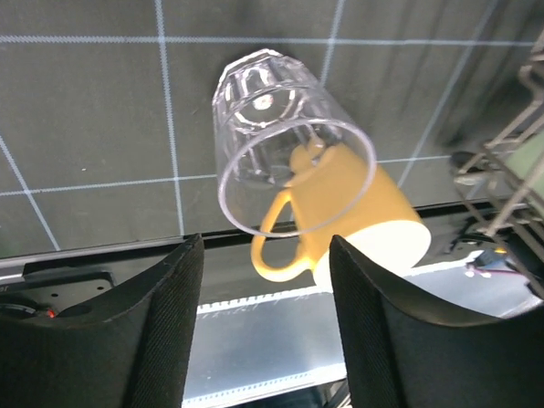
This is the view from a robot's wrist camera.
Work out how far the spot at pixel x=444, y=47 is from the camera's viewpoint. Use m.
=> 0.25 m.
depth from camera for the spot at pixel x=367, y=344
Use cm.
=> 10 cm.
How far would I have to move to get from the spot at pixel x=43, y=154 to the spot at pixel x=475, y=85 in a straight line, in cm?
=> 32 cm.
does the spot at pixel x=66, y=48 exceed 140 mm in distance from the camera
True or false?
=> True.
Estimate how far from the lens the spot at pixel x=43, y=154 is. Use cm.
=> 24 cm.
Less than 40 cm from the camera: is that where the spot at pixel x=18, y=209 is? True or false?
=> True.
